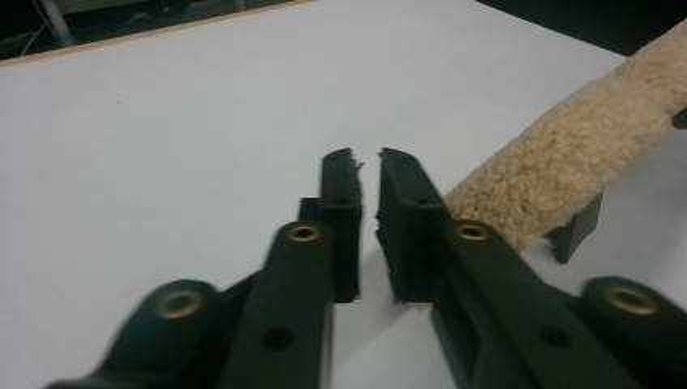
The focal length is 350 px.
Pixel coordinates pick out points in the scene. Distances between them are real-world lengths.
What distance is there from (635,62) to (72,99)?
0.387 metres

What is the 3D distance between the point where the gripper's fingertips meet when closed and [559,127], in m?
0.067

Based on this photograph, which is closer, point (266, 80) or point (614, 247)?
point (614, 247)

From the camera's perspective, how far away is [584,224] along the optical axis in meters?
0.229

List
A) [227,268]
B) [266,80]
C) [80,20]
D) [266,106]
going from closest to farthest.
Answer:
[227,268], [266,106], [266,80], [80,20]

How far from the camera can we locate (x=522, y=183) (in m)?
0.112

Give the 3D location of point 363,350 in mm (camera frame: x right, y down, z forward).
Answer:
(10, 78, 176)

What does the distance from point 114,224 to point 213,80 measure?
183 mm

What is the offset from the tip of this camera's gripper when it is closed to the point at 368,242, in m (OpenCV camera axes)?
(0.011, 0.035, 0.115)

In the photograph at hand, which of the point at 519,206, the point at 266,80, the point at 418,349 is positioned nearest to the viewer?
the point at 519,206

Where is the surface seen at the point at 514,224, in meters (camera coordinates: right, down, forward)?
(0.055, 0.010, 0.113)

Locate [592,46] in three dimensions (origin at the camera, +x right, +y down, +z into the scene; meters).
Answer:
(0.371, -0.222, 0.521)

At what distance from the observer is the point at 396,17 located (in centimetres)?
52.7

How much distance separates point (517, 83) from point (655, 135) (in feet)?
1.072

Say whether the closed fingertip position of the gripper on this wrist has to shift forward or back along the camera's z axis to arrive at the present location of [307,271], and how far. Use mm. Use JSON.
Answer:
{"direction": "back", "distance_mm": 40}

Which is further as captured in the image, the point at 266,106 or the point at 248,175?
the point at 266,106

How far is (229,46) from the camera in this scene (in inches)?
15.67

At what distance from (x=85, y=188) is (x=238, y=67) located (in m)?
0.196

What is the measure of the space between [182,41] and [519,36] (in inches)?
18.30

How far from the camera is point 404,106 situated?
0.344m

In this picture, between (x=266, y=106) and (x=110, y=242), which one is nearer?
(x=110, y=242)

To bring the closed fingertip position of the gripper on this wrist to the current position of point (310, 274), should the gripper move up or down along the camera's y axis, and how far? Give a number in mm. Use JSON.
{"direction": "down", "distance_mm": 20}

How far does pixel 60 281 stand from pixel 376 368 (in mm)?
170

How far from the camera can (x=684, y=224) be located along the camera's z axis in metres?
0.266

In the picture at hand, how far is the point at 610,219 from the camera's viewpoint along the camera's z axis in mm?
261

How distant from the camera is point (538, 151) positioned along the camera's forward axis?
0.111m

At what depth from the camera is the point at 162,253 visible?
0.662 ft
